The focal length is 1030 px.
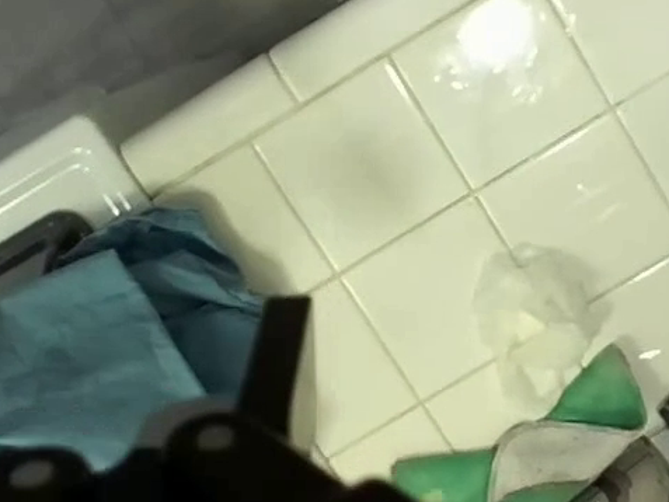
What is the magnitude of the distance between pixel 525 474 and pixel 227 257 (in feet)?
0.852

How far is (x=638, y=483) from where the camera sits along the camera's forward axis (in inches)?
27.26

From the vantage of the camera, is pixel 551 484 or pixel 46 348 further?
pixel 551 484

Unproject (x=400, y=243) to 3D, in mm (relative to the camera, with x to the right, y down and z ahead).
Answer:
(47, -6, 720)

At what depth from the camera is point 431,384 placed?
0.742 meters

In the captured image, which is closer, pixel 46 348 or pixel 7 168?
pixel 46 348

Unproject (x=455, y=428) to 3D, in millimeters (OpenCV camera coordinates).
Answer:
(88, 129, 748)

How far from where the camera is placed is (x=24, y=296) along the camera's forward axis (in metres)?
0.676

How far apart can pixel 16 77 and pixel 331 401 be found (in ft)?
3.599

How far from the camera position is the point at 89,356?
66.0 cm

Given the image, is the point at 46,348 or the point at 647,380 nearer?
the point at 46,348

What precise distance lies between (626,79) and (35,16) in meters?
1.174

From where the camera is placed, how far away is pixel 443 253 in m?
0.720

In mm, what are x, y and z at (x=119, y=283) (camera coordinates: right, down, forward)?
(-137, 21, 677)

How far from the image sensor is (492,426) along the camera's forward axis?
747 mm

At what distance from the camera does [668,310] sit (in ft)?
2.377

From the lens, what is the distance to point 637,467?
705mm

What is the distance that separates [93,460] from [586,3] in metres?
0.431

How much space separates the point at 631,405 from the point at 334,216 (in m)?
0.250

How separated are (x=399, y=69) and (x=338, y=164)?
0.077m

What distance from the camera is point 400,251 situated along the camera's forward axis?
72.1 cm
